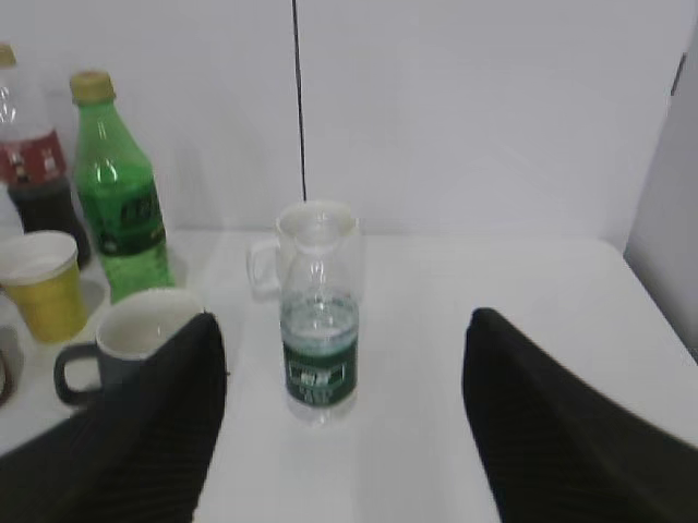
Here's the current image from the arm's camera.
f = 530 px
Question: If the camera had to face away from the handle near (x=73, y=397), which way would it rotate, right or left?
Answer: right

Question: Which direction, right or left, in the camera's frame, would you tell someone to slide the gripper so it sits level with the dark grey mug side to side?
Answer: left

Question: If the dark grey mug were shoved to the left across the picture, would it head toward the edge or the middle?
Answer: the edge

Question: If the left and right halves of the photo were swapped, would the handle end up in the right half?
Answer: yes

